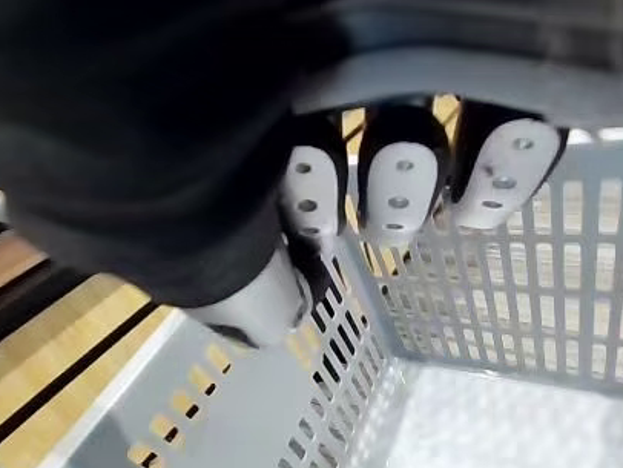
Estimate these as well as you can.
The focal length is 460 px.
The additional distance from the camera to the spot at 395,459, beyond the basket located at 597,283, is 2.2 inches.
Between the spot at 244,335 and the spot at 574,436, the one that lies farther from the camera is the spot at 574,436.
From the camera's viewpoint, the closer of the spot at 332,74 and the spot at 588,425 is the spot at 332,74.
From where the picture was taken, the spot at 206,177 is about 2.4 inches away.
